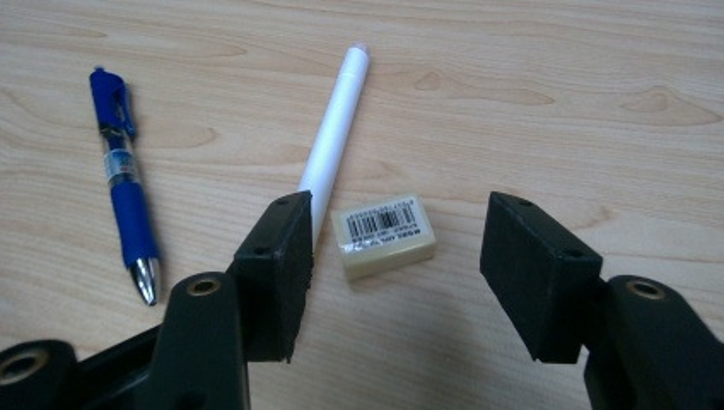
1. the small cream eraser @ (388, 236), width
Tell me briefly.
0.031m, roughly.
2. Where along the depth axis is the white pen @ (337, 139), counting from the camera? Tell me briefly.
I'd estimate 0.154m.
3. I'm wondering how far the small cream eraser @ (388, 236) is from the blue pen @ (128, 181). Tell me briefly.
Around 0.107m.
